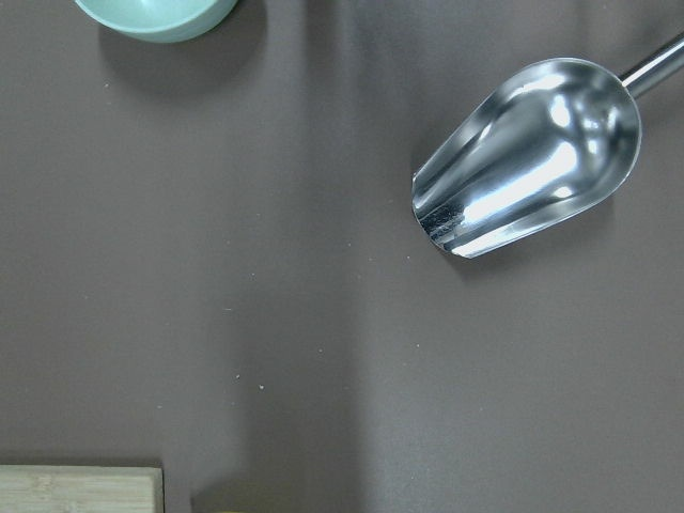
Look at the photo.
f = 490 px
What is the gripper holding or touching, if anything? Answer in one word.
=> Nothing
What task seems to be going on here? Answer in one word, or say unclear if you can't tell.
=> Unclear
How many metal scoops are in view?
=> Just one
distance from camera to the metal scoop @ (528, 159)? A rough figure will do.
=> 33 cm
